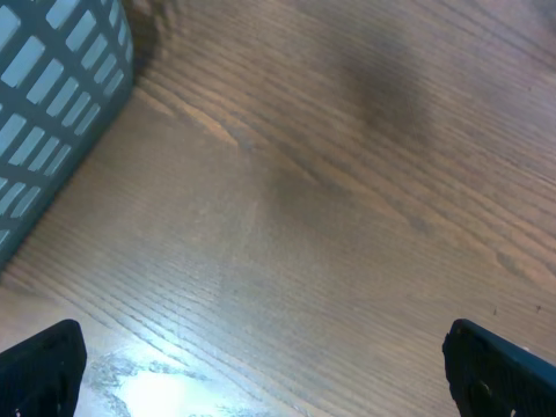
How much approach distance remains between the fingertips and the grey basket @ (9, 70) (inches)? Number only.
4.6
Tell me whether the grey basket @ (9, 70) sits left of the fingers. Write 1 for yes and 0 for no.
1
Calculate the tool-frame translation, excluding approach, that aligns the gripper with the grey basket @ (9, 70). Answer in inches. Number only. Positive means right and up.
(-4.7, 2.1)
